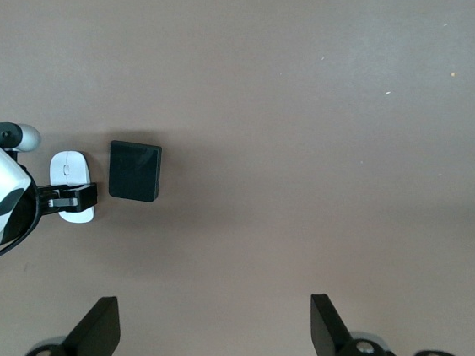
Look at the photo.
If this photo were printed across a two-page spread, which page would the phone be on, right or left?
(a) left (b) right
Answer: (a)
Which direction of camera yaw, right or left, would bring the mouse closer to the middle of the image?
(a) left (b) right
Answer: (a)
